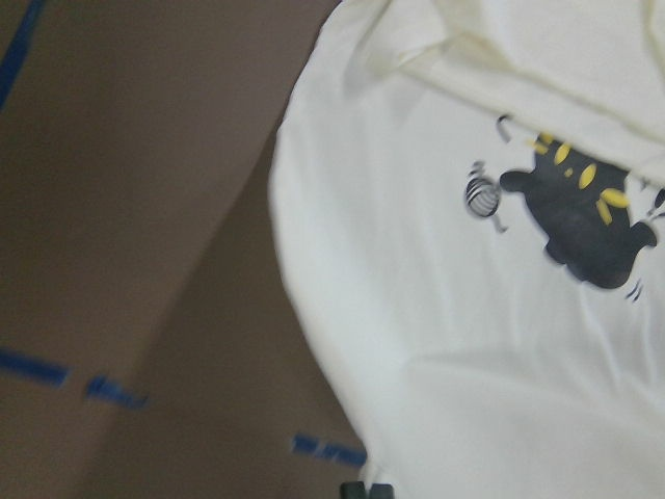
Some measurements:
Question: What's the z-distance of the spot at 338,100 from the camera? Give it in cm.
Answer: Approx. 34.1 centimetres

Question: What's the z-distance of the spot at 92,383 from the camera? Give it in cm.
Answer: Approx. 28.0 centimetres

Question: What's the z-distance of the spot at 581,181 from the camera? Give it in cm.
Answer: Approx. 39.6 centimetres

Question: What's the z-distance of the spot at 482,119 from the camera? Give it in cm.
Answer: Approx. 37.3 centimetres

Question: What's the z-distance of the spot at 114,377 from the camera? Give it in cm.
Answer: Approx. 28.4 centimetres

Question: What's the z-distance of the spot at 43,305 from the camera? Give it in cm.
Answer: Approx. 27.6 centimetres

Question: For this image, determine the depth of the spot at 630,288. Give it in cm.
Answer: Approx. 40.2 centimetres

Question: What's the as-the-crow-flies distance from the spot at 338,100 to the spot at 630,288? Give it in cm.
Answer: Approx. 28.7 centimetres

